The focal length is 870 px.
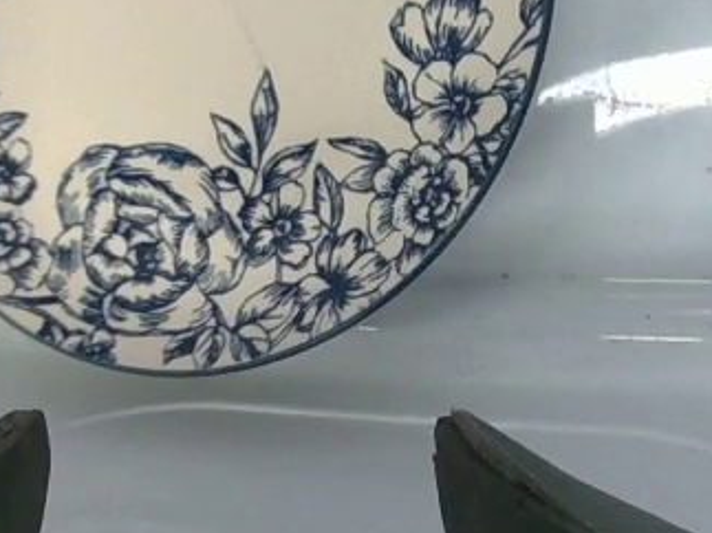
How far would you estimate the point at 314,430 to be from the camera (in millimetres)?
261

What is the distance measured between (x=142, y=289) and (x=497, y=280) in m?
0.116

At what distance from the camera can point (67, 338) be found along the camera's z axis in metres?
0.261

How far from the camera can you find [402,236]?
239 millimetres

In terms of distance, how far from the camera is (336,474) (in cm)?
23.4

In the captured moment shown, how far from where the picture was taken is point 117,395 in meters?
0.279

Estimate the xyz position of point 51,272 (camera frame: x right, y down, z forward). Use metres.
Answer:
(-0.098, 0.002, 0.270)

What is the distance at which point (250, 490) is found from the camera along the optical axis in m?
0.225

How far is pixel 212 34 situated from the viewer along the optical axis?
264mm

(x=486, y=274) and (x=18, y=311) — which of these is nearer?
(x=18, y=311)

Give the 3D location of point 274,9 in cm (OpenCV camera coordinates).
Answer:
(-2.5, -7.5, 25.9)

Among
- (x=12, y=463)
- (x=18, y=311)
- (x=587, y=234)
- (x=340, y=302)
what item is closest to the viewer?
(x=12, y=463)

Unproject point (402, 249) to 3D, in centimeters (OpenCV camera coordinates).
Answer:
(1.2, -0.4, 23.7)

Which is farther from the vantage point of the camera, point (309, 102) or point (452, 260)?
point (452, 260)

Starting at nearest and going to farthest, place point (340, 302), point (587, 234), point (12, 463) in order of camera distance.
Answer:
1. point (12, 463)
2. point (340, 302)
3. point (587, 234)

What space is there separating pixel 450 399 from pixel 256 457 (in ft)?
0.262

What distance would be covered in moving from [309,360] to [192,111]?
9.4cm

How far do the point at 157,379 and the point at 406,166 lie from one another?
11.2 cm

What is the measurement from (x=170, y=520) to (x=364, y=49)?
140 millimetres

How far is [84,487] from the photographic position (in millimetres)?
225

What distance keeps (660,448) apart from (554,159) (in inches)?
3.70

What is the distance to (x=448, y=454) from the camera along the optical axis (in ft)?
0.456
